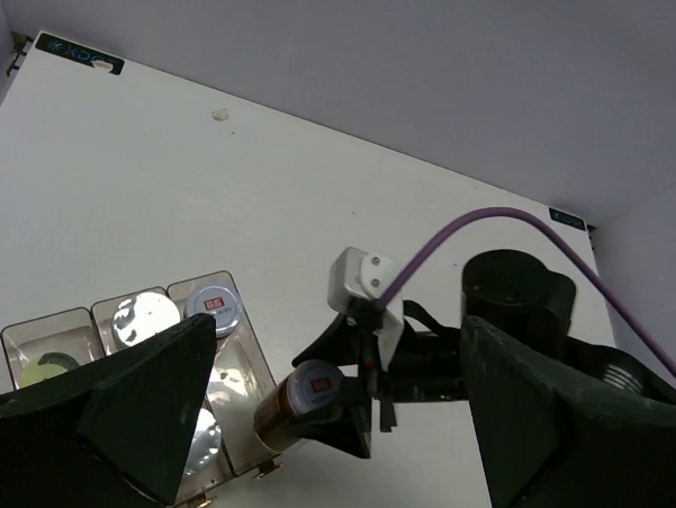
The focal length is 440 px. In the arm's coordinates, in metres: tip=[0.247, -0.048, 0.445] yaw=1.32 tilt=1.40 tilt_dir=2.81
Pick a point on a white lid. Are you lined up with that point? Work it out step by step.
White lid: pixel (313, 383)
Where the gripper would land if lowered straight down: (180, 455)
Offset right in the image ≈ 0.081 m
Offset up in the image ≈ 0.046 m
Image right, in the arm's axes = (cos(yaw), sin(yaw)) = (cos(1.32), sin(1.32)) = (0.248, 0.969)
Image up, in the arm's axes = (-sin(yaw), cos(yaw)) = (-0.969, 0.248)
Move = offset right × image right + offset up × image up = 0.081 × (0.248, 0.969) + 0.046 × (-0.969, 0.248) = (-0.024, 0.090) m
New position = tip + move = (0.247, -0.048) + (-0.024, 0.090) = (0.223, 0.042) m
Length of the move = √((-0.024)² + 0.090²) = 0.093 m
Lined up (within 0.02 m)? 0.093 ≥ 0.02, so no
